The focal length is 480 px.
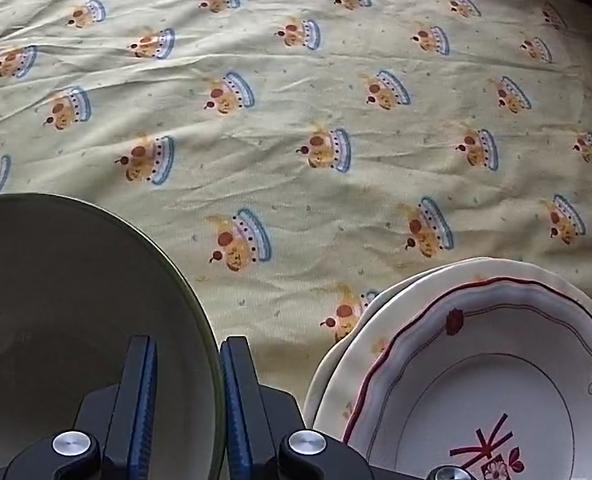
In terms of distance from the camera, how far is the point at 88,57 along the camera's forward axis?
33.0 centimetres

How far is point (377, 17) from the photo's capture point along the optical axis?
381mm

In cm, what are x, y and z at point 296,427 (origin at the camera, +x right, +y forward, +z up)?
(0.1, 8.8, -3.6)

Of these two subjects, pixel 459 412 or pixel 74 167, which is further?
pixel 74 167

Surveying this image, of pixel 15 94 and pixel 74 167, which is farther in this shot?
pixel 15 94

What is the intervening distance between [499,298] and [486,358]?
0.033m

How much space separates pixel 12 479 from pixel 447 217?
0.934ft

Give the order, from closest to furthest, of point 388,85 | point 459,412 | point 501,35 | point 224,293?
1. point 459,412
2. point 224,293
3. point 388,85
4. point 501,35

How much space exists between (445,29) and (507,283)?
260mm

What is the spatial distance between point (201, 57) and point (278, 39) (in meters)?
0.064

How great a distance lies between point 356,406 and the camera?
19.4 centimetres

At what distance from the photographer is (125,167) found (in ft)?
0.947

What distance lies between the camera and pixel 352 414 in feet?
0.632

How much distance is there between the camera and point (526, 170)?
327 mm

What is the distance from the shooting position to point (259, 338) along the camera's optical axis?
0.251 meters

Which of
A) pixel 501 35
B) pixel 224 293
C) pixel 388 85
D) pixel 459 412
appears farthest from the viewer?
pixel 501 35

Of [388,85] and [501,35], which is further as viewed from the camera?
[501,35]

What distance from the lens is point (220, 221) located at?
0.282 metres

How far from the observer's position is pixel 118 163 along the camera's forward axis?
288 millimetres

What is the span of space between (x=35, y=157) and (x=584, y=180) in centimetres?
41.1

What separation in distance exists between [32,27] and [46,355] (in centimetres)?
34.3

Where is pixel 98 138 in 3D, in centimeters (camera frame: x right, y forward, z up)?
(-13.1, 29.6, 6.9)

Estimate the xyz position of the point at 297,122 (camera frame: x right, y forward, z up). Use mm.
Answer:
(3, 317, 79)
